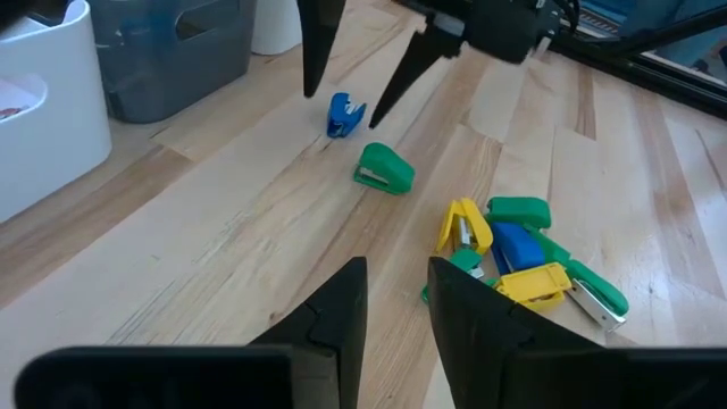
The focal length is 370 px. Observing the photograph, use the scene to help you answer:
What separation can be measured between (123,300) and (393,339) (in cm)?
12.5

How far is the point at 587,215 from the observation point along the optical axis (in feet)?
0.926

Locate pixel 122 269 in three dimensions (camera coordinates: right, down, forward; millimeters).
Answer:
(-115, 29, 172)

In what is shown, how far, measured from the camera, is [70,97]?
0.173 metres

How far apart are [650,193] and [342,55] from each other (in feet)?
1.029

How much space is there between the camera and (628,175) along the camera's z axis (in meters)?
0.335

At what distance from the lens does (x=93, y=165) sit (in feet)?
0.674

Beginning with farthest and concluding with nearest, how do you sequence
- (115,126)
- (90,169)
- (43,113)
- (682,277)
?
1. (682,277)
2. (115,126)
3. (90,169)
4. (43,113)

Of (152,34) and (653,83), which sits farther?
(653,83)

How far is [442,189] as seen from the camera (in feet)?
0.868

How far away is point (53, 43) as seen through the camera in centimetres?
15.4

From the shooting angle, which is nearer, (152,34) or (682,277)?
(152,34)

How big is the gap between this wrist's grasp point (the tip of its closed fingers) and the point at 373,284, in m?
0.092

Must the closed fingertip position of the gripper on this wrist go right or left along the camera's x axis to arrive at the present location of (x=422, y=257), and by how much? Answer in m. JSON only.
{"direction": "right", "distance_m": 0.023}

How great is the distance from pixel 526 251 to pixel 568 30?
451mm

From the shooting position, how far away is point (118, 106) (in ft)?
0.749

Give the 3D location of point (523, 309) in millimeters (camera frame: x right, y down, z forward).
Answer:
(31, 20, 72)

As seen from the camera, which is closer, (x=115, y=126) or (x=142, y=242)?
(x=142, y=242)

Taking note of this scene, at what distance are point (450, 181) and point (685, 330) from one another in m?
0.172

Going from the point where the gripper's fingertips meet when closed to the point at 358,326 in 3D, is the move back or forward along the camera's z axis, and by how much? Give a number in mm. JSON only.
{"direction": "back", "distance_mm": 31}

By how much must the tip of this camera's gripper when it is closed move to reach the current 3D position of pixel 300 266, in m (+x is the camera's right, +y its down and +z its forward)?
(-0.045, 0.012, 0.086)

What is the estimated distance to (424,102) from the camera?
0.341 m

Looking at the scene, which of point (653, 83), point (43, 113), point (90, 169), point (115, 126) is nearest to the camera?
point (43, 113)

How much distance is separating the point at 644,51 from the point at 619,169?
0.262 m

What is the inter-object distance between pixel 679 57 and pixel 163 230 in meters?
0.707

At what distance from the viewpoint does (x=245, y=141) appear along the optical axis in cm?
25.2

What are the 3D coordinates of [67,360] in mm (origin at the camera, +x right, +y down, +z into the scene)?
(-29, 15, 35)
